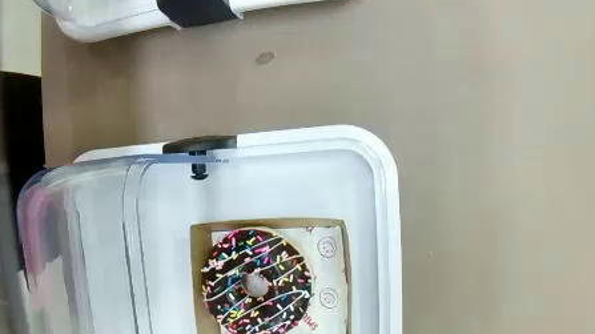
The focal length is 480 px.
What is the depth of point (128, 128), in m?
0.44
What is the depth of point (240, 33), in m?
0.40
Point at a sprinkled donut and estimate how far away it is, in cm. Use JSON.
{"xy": [254, 276], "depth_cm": 38.0}
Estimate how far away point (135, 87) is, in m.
0.44
